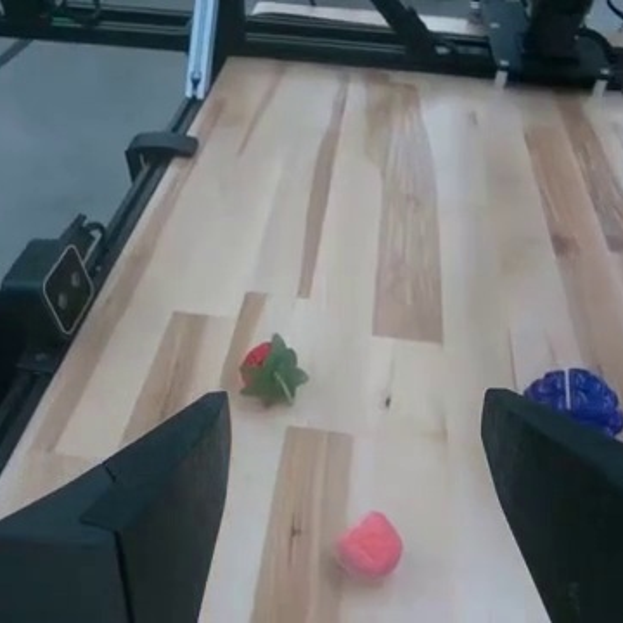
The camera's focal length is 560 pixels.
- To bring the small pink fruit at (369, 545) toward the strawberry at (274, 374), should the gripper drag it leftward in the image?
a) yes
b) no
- a
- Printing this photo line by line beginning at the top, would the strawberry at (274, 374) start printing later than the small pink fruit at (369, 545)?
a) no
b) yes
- a
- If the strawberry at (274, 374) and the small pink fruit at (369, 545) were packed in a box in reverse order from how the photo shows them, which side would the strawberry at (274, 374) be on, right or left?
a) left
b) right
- b
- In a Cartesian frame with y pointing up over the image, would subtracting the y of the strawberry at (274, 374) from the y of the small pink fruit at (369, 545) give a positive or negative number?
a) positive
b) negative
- b
